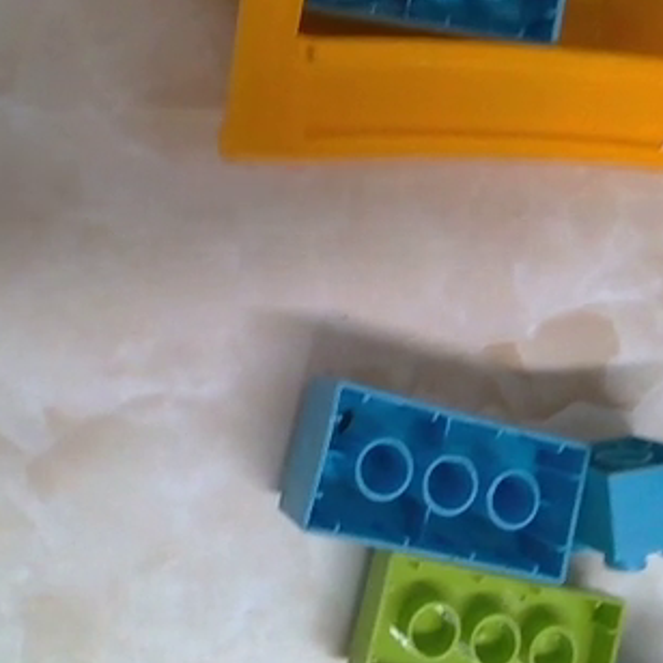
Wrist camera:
[request] Assuming the lens faces north, is the blue lego located at x=653, y=494 west or east of the larger blue brick located at x=395, y=472?
[reply] east
[request] Which has fewer pixel columns between it and the image's left edge: the blue lego located at x=653, y=494 or the larger blue brick located at x=395, y=472?
[reply] the larger blue brick
